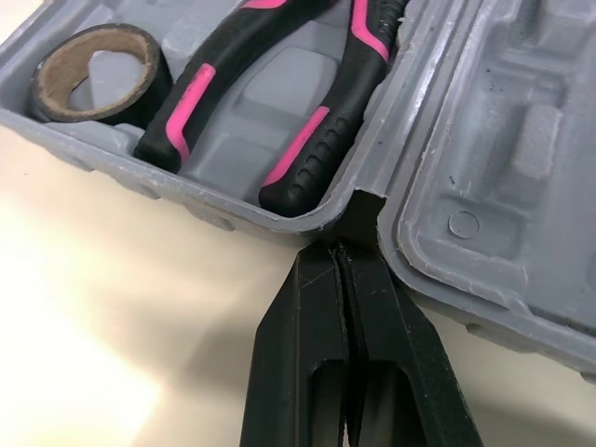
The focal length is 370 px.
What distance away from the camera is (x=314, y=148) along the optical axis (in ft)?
0.31

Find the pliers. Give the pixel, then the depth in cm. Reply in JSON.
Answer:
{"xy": [317, 112], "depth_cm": 10.1}

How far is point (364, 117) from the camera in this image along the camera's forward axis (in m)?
0.10

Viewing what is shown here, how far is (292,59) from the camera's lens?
0.405ft

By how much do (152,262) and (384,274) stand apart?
0.07 meters

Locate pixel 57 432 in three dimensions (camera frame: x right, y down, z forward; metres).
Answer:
(-0.059, 0.052, 0.088)

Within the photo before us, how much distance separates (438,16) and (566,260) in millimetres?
78

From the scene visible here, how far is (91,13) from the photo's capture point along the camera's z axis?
5.25 inches

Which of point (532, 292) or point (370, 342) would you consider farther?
point (532, 292)

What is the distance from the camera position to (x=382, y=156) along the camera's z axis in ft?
0.29

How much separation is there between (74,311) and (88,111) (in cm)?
6.0

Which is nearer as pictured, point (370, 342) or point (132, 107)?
point (370, 342)

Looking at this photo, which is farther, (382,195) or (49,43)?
(49,43)

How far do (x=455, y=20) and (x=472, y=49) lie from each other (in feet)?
0.04

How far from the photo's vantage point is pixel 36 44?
0.403 ft

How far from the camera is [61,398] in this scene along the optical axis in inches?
3.60

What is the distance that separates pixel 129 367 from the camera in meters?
0.09

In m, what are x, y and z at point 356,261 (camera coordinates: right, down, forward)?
(0.013, 0.009, 0.081)
